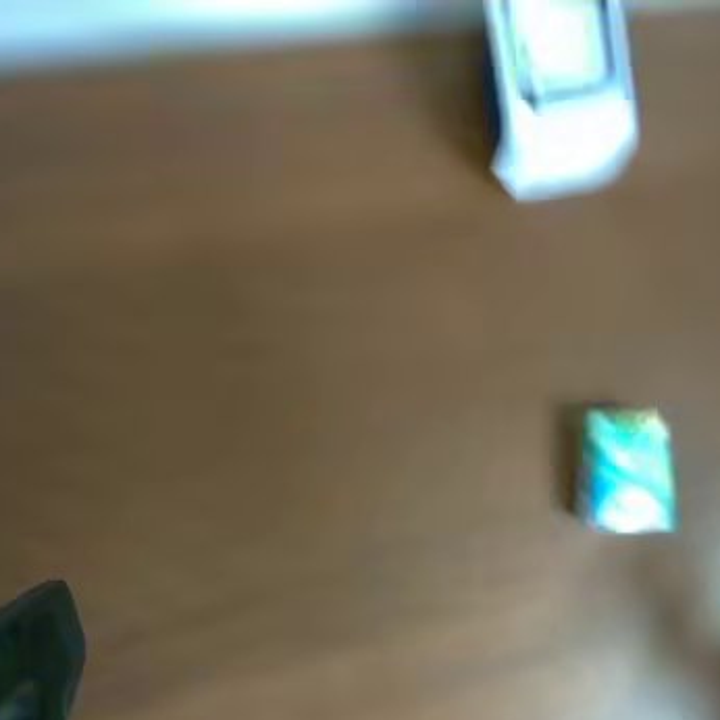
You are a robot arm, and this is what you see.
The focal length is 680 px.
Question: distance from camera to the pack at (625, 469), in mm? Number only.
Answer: 452

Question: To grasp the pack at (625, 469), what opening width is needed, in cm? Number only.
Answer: 6.4

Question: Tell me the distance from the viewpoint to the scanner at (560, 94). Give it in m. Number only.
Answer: 0.441

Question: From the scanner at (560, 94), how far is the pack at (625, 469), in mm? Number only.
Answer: 251

